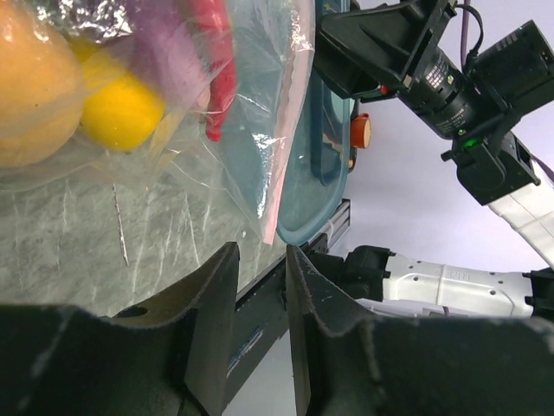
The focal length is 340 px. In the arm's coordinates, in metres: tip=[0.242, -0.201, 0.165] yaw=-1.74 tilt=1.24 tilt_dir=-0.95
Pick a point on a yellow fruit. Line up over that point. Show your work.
Yellow fruit: pixel (124, 110)
Going straight down, the gripper lands at: (53, 220)
Gap right in the image ≈ 0.007 m
Gap up in the image ≈ 0.067 m
Image right, in the arm's axes = (cos(yaw), sin(yaw)) = (cos(-1.74), sin(-1.74)) = (-0.168, -0.986)
Image up, in the arm's axes = (-sin(yaw), cos(yaw)) = (0.986, -0.168)
Move = gap right × image right + gap up × image up = 0.007 × (-0.168, -0.986) + 0.067 × (0.986, -0.168) = (0.065, -0.018) m
Goal = tip + move = (0.242, -0.201) + (0.065, -0.018) = (0.307, -0.219) m
Length of the move = √(0.065² + (-0.018)²) = 0.067 m
Lined up to begin with (within 0.02 m)? 0.067 ≥ 0.02, so no
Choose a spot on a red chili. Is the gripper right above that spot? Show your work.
Red chili: pixel (210, 12)
Going straight down, the gripper lands at: (53, 220)
Gap right in the image ≈ 0.030 m
Gap up in the image ≈ 0.119 m
Image right, in the arm's axes = (cos(yaw), sin(yaw)) = (cos(-1.74), sin(-1.74)) = (-0.168, -0.986)
Image up, in the arm's axes = (-sin(yaw), cos(yaw)) = (0.986, -0.168)
Move = gap right × image right + gap up × image up = 0.030 × (-0.168, -0.986) + 0.119 × (0.986, -0.168) = (0.112, -0.050) m
Goal = tip + move = (0.242, -0.201) + (0.112, -0.050) = (0.354, -0.251) m
Length of the move = √(0.112² + (-0.050)²) = 0.123 m
Lined up (within 0.02 m)? 0.123 ≥ 0.02, so no
